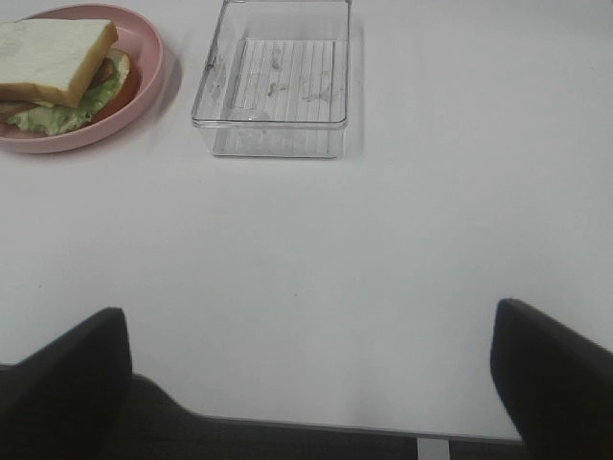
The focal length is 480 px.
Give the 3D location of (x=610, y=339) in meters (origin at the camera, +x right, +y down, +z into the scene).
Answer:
(0.205, 0.086, 0.325)

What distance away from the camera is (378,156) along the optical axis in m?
0.43

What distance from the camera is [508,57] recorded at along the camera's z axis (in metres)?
0.49

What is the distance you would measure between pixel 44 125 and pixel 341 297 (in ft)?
1.02

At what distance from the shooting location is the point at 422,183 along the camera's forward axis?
40.6 cm

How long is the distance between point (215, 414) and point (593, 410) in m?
0.27

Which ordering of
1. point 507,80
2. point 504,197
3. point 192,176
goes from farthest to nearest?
point 507,80
point 192,176
point 504,197

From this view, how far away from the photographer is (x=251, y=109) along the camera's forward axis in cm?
47.0

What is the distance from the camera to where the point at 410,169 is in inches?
16.37

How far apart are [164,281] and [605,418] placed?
1.080 ft

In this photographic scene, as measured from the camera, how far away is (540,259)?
0.36 meters

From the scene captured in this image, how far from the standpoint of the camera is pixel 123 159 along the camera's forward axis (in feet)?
1.45

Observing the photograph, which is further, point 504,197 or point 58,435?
point 504,197

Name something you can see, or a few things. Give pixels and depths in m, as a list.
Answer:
- plate (145, 86): 0.483 m

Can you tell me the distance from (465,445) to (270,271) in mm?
174

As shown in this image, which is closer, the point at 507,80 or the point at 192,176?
the point at 192,176

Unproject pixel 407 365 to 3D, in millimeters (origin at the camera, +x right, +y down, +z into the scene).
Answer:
(68, 103, 322)

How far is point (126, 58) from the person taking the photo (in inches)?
18.94
